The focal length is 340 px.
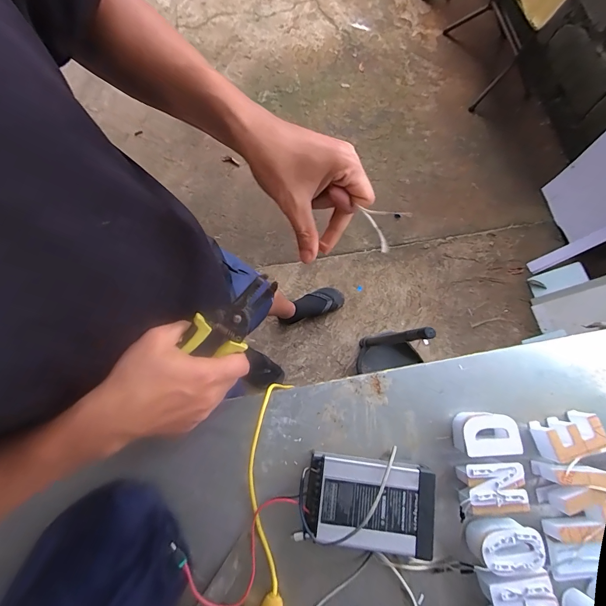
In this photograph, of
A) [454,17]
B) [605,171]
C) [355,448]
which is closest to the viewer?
[355,448]

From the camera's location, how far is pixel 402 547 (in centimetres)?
47.2

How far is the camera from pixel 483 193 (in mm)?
1512

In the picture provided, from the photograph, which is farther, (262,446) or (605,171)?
(605,171)

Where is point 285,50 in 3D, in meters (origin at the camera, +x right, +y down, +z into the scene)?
(-0.090, -1.343, 1.762)

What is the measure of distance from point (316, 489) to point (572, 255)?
144.7 centimetres

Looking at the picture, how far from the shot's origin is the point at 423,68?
169.1cm

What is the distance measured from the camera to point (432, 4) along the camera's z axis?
1.866 m

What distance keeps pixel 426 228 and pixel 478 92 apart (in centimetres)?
77.5

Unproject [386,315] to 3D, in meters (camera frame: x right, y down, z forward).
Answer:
(0.347, 0.050, 1.384)

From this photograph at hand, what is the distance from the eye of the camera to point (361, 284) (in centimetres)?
138.7

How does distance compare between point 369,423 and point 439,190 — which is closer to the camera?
point 369,423

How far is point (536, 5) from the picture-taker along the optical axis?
1199mm

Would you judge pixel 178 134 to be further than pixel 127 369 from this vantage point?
Yes

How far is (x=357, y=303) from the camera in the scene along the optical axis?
4.474ft

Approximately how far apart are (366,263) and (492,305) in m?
0.544

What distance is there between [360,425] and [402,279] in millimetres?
973

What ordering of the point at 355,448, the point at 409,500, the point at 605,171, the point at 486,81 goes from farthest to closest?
1. the point at 486,81
2. the point at 605,171
3. the point at 355,448
4. the point at 409,500

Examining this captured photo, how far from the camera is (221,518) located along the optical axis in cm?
51.3

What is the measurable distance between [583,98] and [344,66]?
1104 millimetres

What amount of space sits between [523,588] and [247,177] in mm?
1557

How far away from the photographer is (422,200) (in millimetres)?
1516

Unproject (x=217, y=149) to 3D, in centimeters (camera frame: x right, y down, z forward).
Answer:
(-38.2, -69.4, 151.2)
